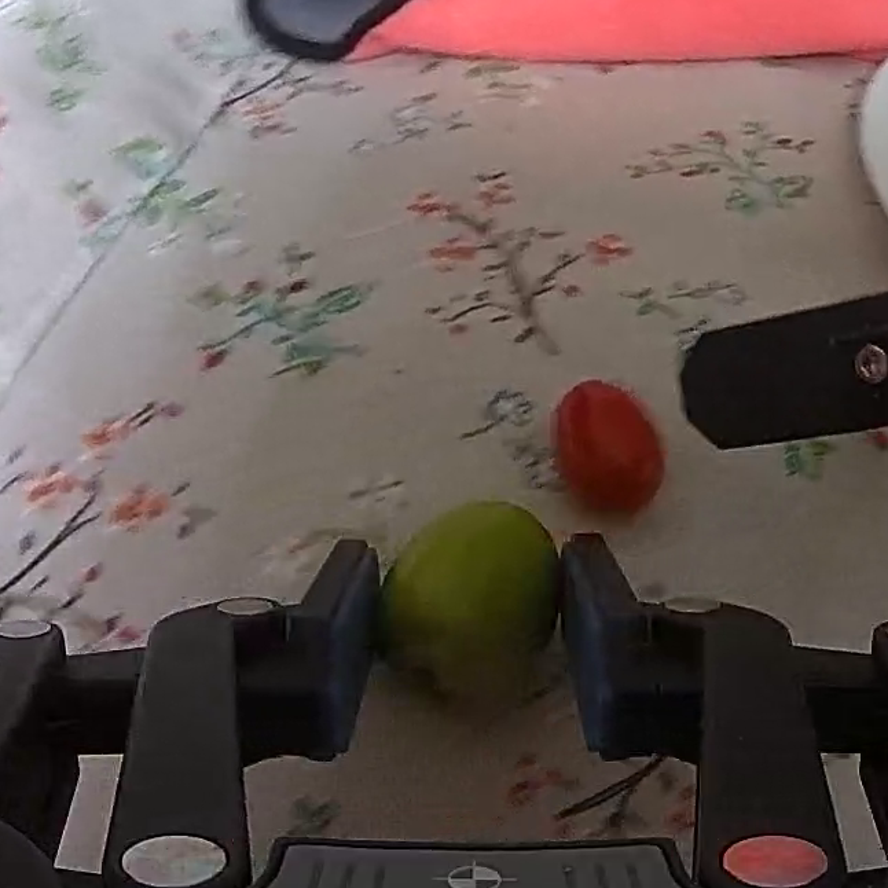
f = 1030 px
gripper opening for the red tomato at 609,454: 0.020 metres
closest to lens, the green fruit at 472,590 or the red tomato at 609,454: the green fruit
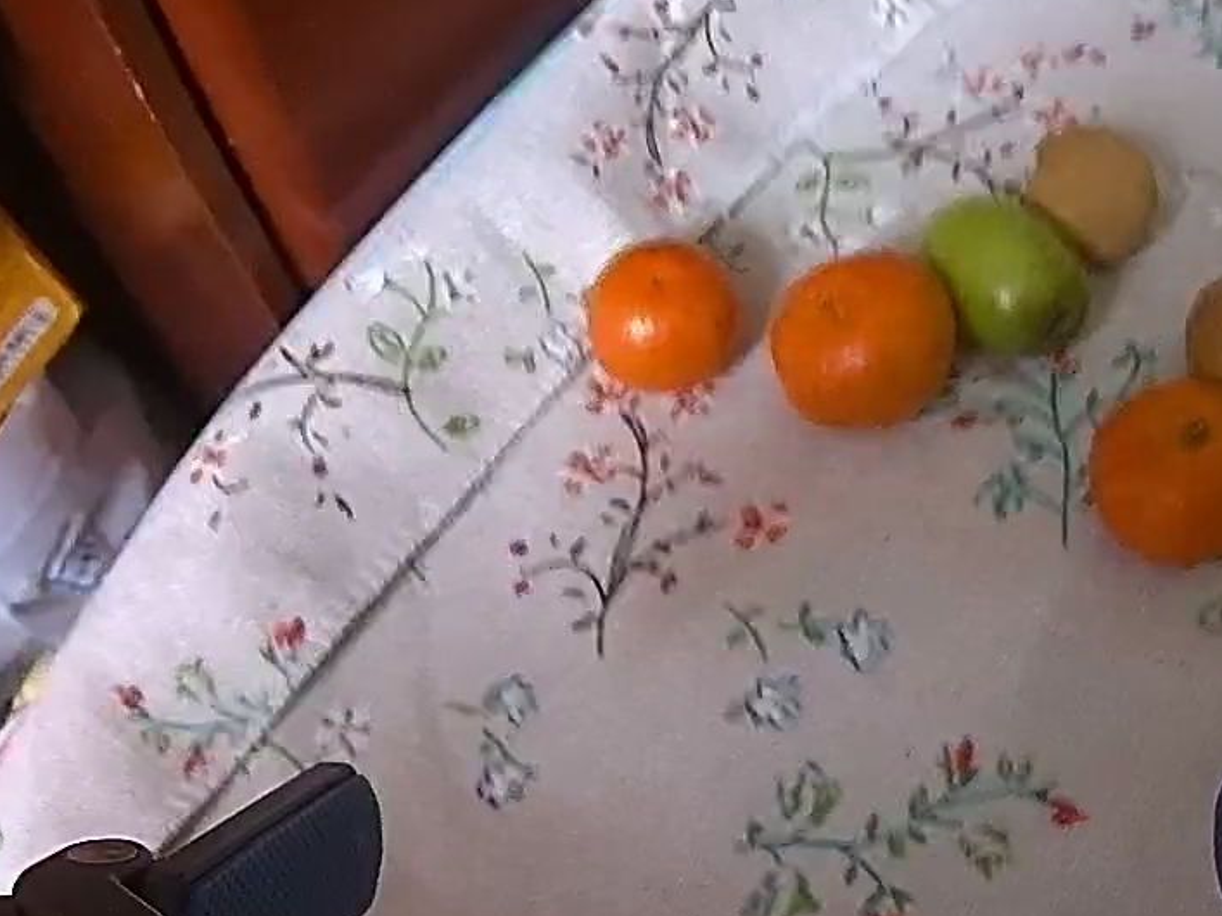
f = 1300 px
gripper opening for the orange at 861,332: 0.034 metres
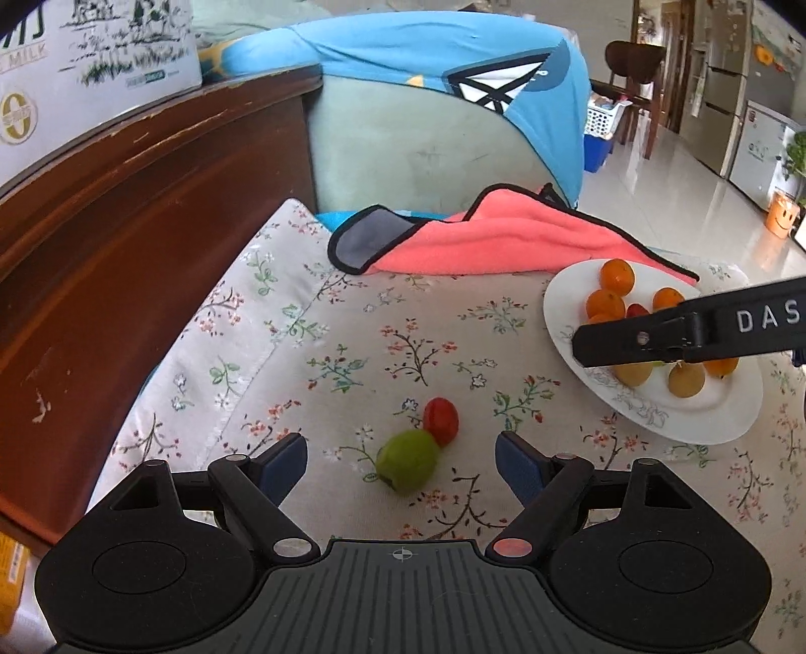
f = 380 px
gripper opening for the green fruit at 407,460: 0.033 metres
